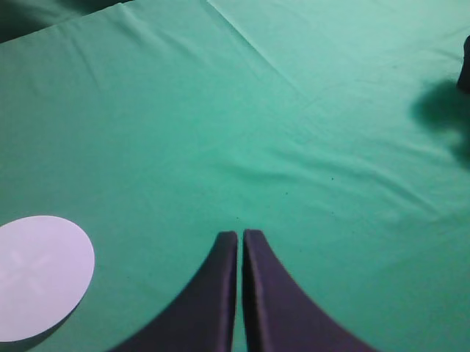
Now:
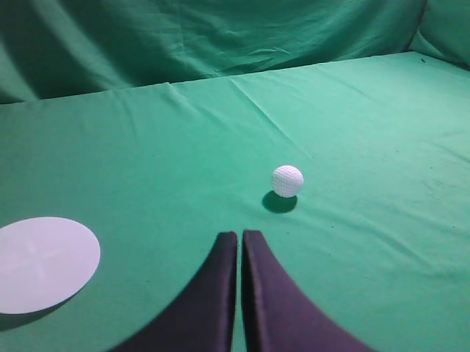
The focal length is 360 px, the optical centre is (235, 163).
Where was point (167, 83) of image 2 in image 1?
[119, 5]
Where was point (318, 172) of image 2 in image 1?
[310, 110]
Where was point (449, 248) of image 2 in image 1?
[454, 186]
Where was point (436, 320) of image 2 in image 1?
[443, 273]
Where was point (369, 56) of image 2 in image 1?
out of view
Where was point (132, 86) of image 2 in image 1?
[78, 14]
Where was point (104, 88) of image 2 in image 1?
[46, 23]
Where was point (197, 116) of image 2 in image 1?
[164, 49]
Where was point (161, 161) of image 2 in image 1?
[135, 121]
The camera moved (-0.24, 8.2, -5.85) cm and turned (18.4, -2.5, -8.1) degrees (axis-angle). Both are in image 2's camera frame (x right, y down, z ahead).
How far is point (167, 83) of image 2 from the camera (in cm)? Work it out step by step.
Match in image 1: (119, 5)
Lens distortion: small
Corrected for the turn = (119, 5) rotated by (-18.4, 2.5, 8.1) degrees = (159, 118)
Parallax in y = 118 - 83 = 35 px
Pixels from centre = 118 - 163 = -45 px
Depth = (focal length * move down - pixels from centre * move ahead) / parallax = (360 * 8.2 - (-45) * (-5.85)) / 35 = (2952 - 263.25) / 35 = 2688.75 / 35 = 76.8 cm
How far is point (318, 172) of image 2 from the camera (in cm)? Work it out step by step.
Match in image 1: (310, 110)
Lens distortion: small
Corrected for the turn = (310, 110) rotated by (-18.4, 2.5, 8.1) degrees = (326, 239)
Parallax in y = 239 - 172 = 67 px
Pixels from centre = 239 - 163 = 76 px
Depth = (focal length * move down - pixels from centre * move ahead) / parallax = (360 * 8.2 - 76 * (-5.85)) / 67 = (2952 - (-444.6)) / 67 = 3396.6 / 67 = 50.7 cm
